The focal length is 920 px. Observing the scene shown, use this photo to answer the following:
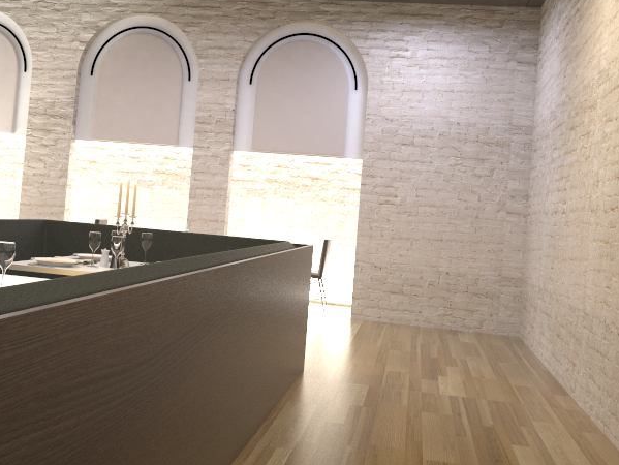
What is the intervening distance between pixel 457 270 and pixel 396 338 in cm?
165

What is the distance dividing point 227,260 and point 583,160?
389cm

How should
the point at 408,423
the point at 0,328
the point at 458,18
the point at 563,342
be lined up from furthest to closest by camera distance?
the point at 458,18
the point at 563,342
the point at 408,423
the point at 0,328

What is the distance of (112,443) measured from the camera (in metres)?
2.58

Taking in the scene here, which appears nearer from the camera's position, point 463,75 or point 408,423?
point 408,423

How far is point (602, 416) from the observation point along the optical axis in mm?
6140

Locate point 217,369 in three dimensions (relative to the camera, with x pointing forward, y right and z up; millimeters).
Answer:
(3954, -396, -584)

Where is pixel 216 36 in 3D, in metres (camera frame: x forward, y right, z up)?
(11.34, -1.17, 2.46)

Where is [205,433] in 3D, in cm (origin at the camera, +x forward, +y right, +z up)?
(381, -43, -82)

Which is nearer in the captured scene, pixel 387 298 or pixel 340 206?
pixel 387 298

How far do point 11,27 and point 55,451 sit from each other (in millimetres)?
10725

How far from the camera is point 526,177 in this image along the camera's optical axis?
10944 mm

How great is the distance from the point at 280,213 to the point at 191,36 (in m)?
2.83

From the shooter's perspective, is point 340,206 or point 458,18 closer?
point 458,18

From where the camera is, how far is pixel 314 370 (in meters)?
7.35

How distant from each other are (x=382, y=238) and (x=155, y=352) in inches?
328

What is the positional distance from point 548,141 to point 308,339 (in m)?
3.18

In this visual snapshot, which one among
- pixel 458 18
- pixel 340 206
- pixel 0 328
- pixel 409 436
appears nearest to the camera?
pixel 0 328

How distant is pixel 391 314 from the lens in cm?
1114

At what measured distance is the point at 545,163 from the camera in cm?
968

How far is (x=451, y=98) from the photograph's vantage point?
1102cm

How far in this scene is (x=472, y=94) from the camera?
1100 cm

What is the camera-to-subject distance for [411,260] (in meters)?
11.1
